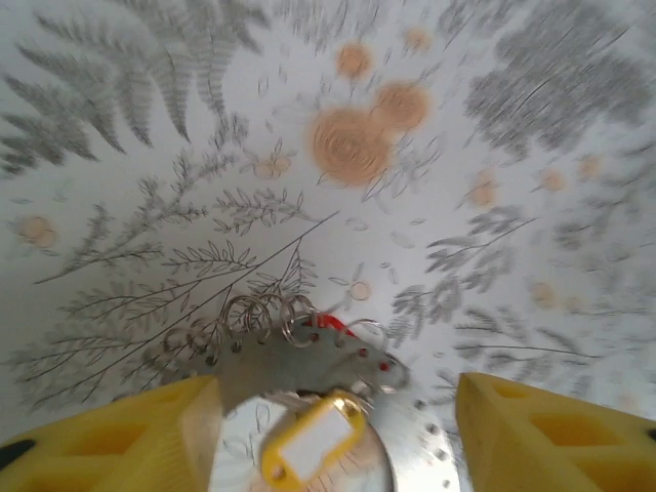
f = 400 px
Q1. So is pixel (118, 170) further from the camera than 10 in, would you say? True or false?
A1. false

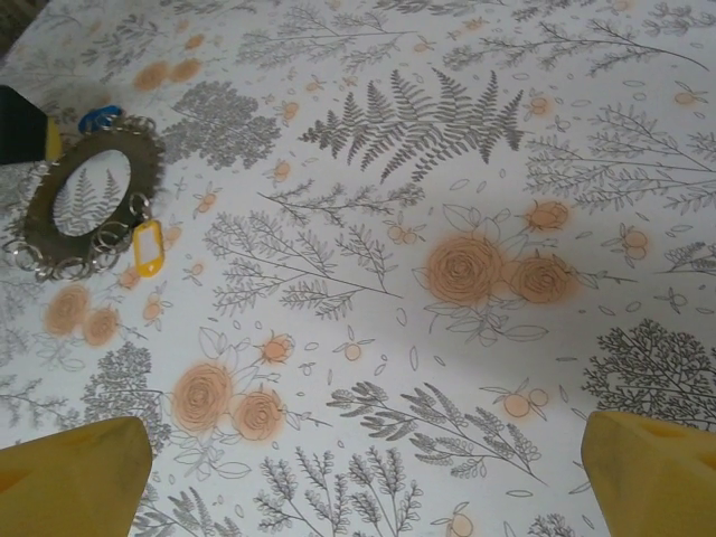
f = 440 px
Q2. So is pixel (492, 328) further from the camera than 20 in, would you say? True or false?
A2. false

